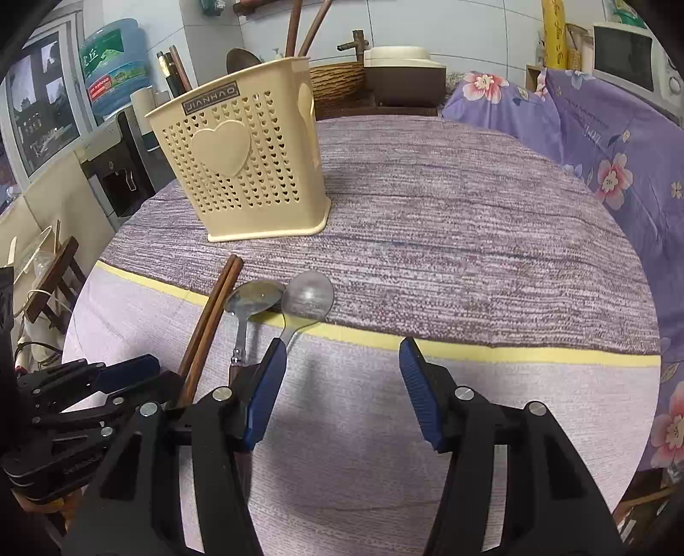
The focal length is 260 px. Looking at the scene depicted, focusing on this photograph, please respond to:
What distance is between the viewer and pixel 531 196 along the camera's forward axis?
0.24m

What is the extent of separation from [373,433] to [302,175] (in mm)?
187

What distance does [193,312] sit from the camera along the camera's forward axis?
193 millimetres

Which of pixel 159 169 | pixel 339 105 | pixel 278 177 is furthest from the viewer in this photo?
pixel 159 169

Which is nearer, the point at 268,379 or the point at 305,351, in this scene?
the point at 268,379

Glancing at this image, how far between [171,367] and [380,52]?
76.8 centimetres

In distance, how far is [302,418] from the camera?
129 millimetres

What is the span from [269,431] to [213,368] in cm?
6.1

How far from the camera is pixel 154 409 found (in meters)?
0.06

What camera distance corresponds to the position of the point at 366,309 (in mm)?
175

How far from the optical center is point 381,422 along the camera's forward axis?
0.12 m

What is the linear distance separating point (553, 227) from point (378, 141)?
300 mm

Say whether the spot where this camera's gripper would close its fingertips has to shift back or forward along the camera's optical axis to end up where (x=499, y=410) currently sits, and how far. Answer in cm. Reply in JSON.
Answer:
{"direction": "back", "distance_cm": 6.1}

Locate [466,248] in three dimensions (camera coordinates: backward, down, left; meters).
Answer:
(-0.199, -0.023, -0.102)

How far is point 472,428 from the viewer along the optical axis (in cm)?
5.9

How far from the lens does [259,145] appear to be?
0.18 m

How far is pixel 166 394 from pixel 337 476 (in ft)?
0.37

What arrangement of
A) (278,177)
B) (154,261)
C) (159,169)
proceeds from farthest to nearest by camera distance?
1. (159,169)
2. (154,261)
3. (278,177)

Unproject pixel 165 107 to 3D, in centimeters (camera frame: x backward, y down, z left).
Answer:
(-14.2, -13.6, 14.3)

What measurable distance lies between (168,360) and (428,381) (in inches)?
7.28

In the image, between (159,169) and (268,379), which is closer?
(268,379)

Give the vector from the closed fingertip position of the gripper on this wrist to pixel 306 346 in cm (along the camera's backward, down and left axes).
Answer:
(-3.2, 0.8, 2.4)

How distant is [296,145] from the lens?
177 mm

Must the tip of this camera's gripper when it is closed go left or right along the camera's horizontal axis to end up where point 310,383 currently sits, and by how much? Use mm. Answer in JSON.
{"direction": "left", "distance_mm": 20}

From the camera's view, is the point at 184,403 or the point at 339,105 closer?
the point at 184,403

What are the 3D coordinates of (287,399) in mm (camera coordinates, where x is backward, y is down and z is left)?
(-138, 71, 32)

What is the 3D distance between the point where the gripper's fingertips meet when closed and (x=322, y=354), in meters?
0.03
